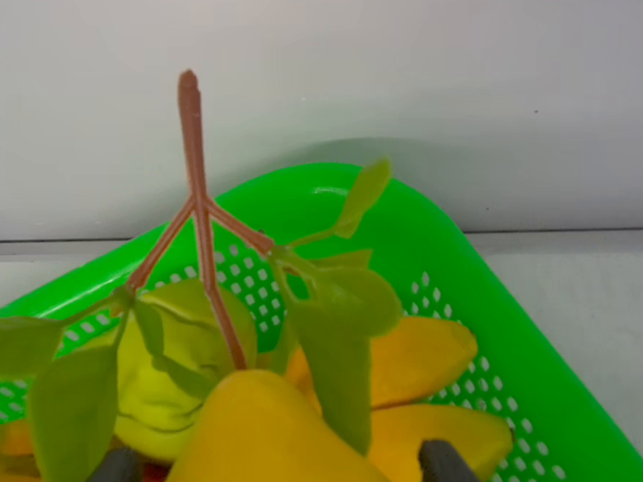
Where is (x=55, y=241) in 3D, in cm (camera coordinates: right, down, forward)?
(-20.1, 0.0, 35.0)

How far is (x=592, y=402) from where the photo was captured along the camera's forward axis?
0.16 m

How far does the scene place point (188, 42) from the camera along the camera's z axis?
0.20 metres

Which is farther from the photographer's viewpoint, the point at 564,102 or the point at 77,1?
the point at 564,102

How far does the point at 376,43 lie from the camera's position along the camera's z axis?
0.20m

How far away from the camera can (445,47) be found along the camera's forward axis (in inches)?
8.09

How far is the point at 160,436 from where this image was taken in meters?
0.18

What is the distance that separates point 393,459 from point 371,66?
14.8 centimetres

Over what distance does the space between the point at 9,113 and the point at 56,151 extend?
33mm

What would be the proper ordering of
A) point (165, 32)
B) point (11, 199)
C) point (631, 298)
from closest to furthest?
point (165, 32) → point (631, 298) → point (11, 199)

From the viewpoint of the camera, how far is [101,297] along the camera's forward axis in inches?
7.98

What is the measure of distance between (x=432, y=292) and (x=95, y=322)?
14.4cm

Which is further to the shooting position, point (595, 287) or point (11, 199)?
point (11, 199)

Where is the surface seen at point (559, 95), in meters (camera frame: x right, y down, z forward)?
(0.106, -0.063, 0.226)

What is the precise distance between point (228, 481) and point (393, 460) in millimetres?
114

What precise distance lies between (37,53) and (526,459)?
25.2 cm

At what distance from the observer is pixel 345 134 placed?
0.25 metres

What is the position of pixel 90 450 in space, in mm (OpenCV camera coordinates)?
(-54, 45, 112)

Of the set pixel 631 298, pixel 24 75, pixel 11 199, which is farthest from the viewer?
pixel 11 199

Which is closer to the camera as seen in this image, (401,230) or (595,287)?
(401,230)

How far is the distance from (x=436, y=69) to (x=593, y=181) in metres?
0.12

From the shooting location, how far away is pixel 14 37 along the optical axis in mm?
203

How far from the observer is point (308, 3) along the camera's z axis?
0.618ft
